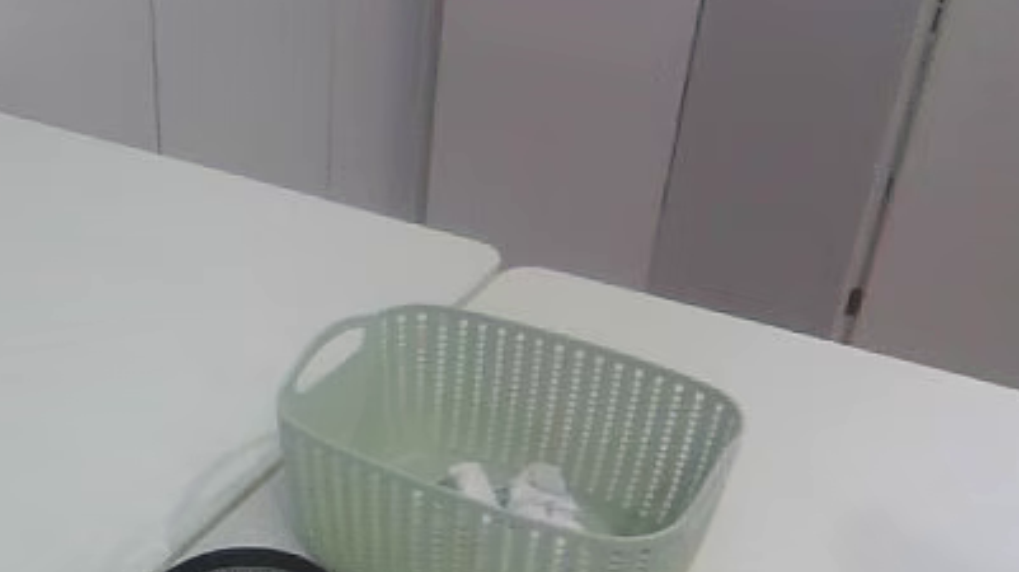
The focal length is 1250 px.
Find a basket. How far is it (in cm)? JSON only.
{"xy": [440, 387], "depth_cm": 71.3}
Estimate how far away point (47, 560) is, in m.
0.66
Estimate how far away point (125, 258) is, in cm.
95.5
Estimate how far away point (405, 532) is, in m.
0.58
